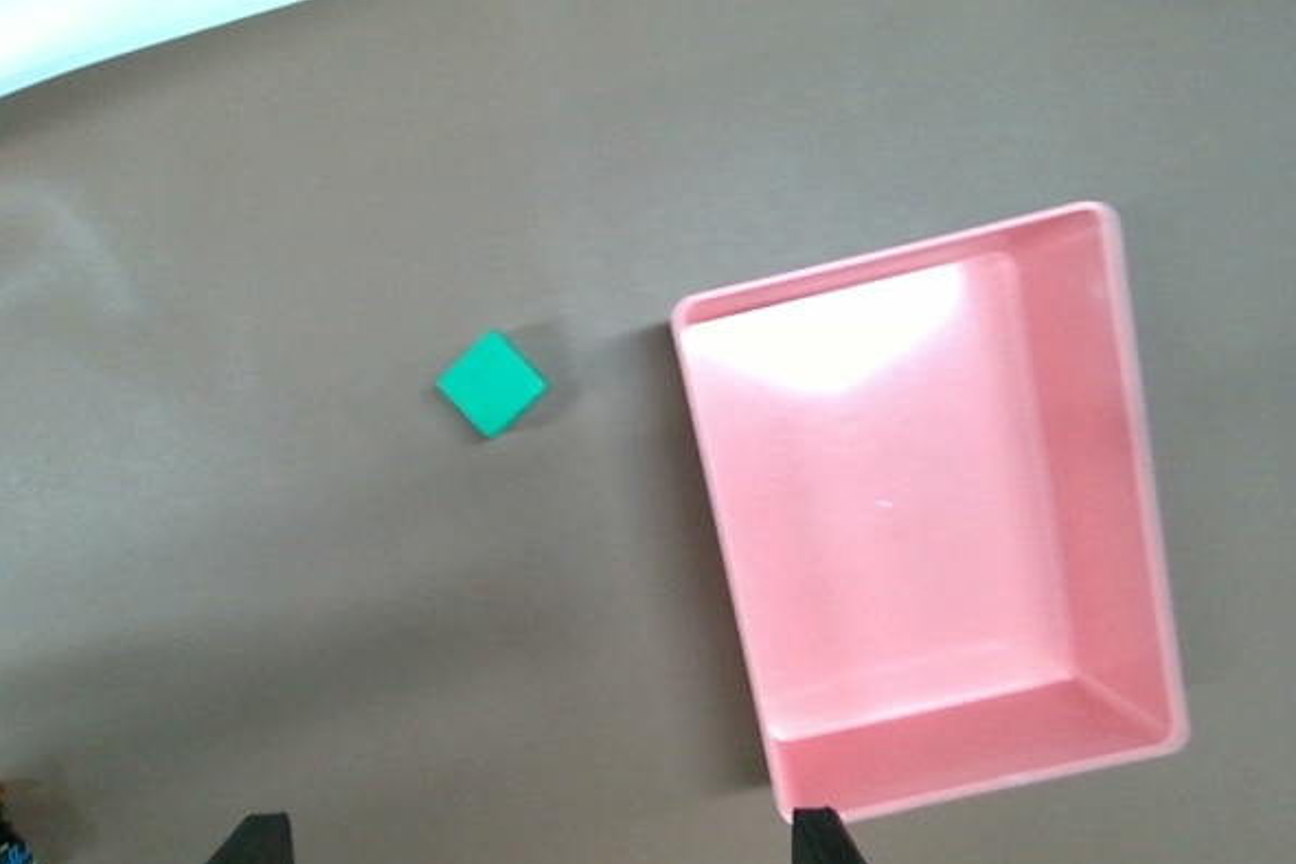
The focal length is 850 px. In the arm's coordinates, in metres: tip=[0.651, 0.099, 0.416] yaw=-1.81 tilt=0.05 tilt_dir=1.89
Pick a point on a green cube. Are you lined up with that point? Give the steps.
Green cube: at (494, 387)
Going straight down, the gripper lands at: (605, 510)
Offset right in the image ≈ -0.066 m
Offset up in the image ≈ 0.085 m
Image right, in the arm's axes = (cos(yaw), sin(yaw)) = (cos(-1.81), sin(-1.81)) = (-0.237, -0.972)
Image up, in the arm's axes = (-sin(yaw), cos(yaw)) = (0.972, -0.237)
Move = offset right · image right + offset up · image up = -0.066 · (-0.237, -0.972) + 0.085 · (0.972, -0.237) = (0.098, 0.044) m
Target = tip + move = (0.651, 0.099) + (0.098, 0.044) = (0.749, 0.143) m
Distance to move = √(0.098² + 0.044²) = 0.107 m
Lined up (within 0.02 m)? 0.107 ≥ 0.02, so no
